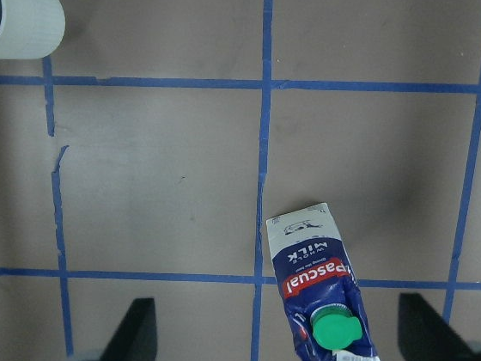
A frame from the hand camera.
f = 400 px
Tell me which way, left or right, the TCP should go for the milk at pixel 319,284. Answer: Right for the milk at pixel 319,284.
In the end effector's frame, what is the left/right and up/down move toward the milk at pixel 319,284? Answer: It's 45 millimetres right and 53 millimetres down in the gripper's frame.
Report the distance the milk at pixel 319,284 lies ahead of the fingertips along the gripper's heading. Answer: Something like 139 millimetres.
